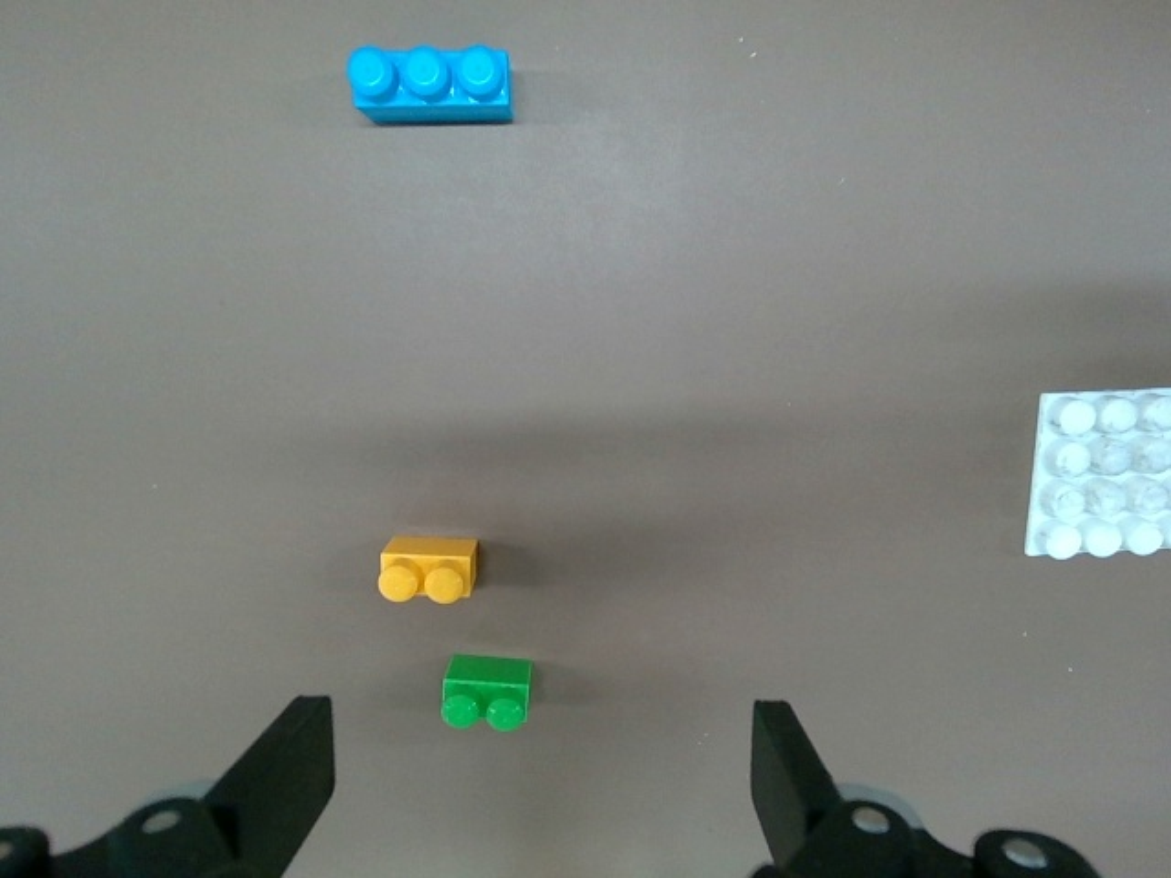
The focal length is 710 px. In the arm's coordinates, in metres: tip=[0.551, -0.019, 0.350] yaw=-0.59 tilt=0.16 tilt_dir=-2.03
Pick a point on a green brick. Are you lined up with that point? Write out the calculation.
Green brick: pixel (485, 686)
Where the gripper would land: (565, 412)
Error right in the picture ≈ -0.064 m
Error up in the picture ≈ -0.192 m
Picture right, in the arm's axes = (cos(yaw), sin(yaw)) = (cos(-0.59), sin(-0.59)) = (0.831, -0.556)
Picture up, in the arm's axes = (-sin(yaw), cos(yaw)) = (0.556, 0.831)
Move = error right × picture right + error up × picture up = -0.064 × (0.831, -0.556) + (-0.192) × (0.556, 0.831) = (-0.160, -0.124) m
Target = tip + move = (0.551, -0.019) + (-0.160, -0.124) = (0.391, -0.143) m
Length of the move = √((-0.160)² + (-0.124)²) = 0.202 m
Lined up (within 0.02 m)? 0.202 ≥ 0.02, so no
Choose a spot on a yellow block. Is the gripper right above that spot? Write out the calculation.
Yellow block: pixel (421, 566)
Where the gripper would land: (565, 412)
Error right in the picture ≈ -0.103 m
Error up in the picture ≈ -0.098 m
Picture right, in the arm's axes = (cos(yaw), sin(yaw)) = (cos(-0.59), sin(-0.59)) = (0.831, -0.556)
Picture up, in the arm's axes = (-sin(yaw), cos(yaw)) = (0.556, 0.831)
Move = error right × picture right + error up × picture up = -0.103 × (0.831, -0.556) + (-0.098) × (0.556, 0.831) = (-0.140, -0.024) m
Target = tip + move = (0.551, -0.019) + (-0.140, -0.024) = (0.411, -0.043) m
Length of the move = √((-0.140)² + (-0.024)²) = 0.142 m
Lined up (within 0.02 m)? 0.142 ≥ 0.02, so no
